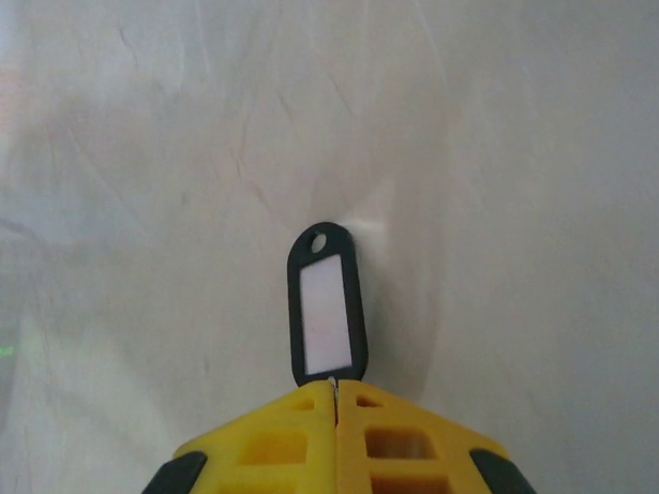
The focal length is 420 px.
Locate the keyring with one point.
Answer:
[330, 312]

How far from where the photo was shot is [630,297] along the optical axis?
82mm

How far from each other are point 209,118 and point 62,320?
0.412 ft

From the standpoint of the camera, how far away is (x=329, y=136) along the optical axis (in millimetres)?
122

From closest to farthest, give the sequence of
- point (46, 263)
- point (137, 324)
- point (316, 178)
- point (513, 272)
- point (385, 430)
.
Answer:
point (385, 430)
point (513, 272)
point (316, 178)
point (137, 324)
point (46, 263)

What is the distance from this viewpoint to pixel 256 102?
0.453 ft

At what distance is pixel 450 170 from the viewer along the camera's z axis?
0.337ft

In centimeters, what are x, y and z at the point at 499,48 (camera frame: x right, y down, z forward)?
(4.0, -4.6, 9.8)

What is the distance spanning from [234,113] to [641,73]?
11.3cm

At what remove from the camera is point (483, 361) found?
9.6cm

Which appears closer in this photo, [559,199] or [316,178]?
[559,199]

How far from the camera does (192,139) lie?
15.4 centimetres

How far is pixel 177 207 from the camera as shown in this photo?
157 mm

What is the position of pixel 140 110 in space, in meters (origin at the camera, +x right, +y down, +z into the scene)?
(-0.078, -0.056, 0.172)

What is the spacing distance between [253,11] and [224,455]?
0.445 ft

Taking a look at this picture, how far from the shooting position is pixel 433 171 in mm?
105

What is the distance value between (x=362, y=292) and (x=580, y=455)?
60 mm

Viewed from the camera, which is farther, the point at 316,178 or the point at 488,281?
the point at 316,178
